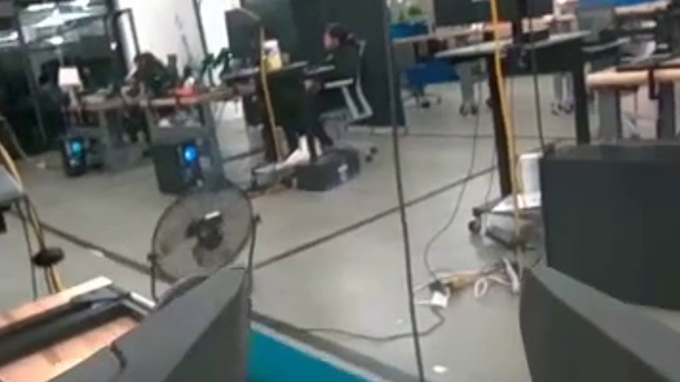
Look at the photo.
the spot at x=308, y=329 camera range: 2.6m
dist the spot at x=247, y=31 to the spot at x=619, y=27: 3.4m
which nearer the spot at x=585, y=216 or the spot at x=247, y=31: the spot at x=585, y=216
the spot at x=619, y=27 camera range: 2.7m
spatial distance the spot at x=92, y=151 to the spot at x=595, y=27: 4.9m
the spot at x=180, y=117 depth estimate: 5.8m
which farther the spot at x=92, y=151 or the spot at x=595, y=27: the spot at x=92, y=151
